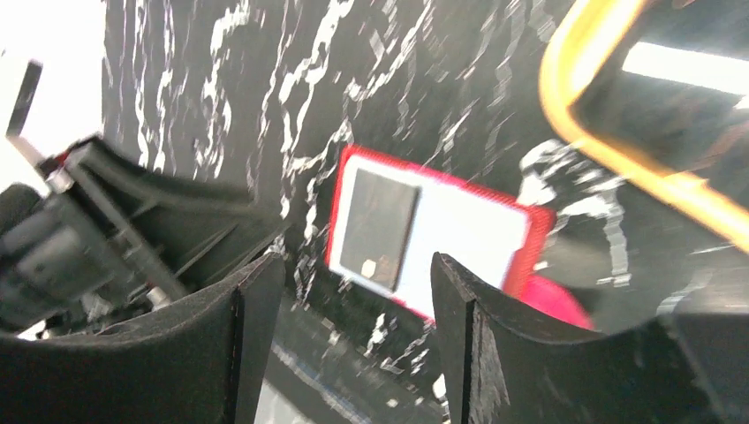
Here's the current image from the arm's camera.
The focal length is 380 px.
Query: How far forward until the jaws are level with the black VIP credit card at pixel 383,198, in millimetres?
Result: 104 millimetres.
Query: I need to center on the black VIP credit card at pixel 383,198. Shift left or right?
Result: Right.
